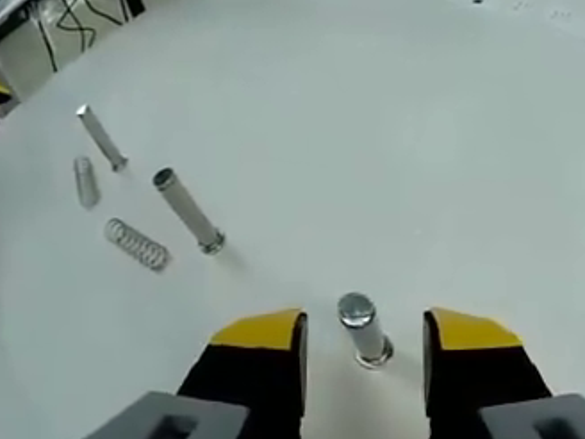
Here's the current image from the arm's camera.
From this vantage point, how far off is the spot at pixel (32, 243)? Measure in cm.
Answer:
26.2 cm
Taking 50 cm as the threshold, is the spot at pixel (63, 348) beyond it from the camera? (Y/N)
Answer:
N
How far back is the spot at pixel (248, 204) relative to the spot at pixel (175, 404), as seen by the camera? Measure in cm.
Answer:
15.5 cm
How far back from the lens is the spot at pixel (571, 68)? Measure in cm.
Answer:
21.9 cm
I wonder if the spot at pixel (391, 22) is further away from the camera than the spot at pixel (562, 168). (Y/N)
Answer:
Y
